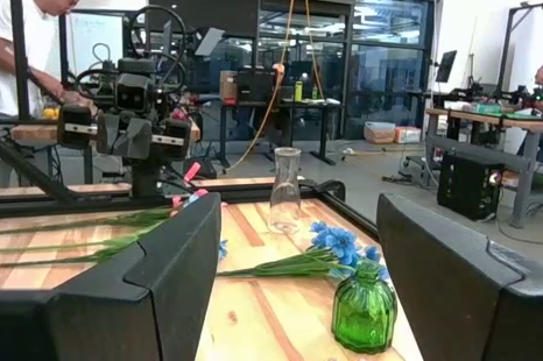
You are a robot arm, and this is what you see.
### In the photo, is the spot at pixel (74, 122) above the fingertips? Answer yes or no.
yes

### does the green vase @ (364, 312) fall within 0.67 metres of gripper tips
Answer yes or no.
yes

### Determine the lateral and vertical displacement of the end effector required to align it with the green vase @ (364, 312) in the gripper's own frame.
right by 0.079 metres, down by 0.229 metres

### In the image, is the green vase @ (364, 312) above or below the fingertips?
below

